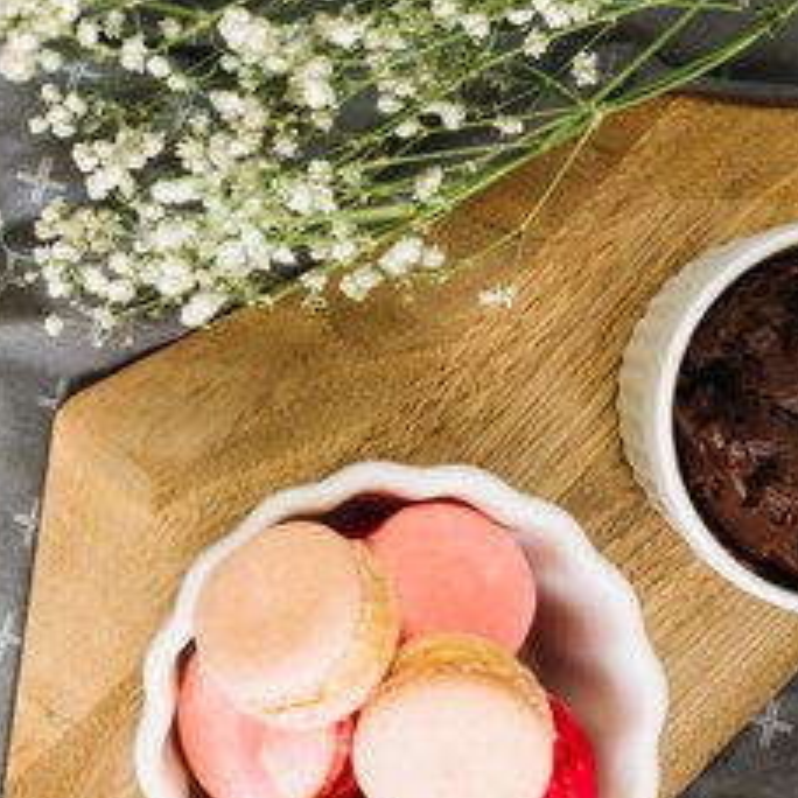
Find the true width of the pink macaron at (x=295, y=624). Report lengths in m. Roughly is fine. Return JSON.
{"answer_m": 0.05}
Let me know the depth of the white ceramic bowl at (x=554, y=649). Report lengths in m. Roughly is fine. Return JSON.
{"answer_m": 0.96}
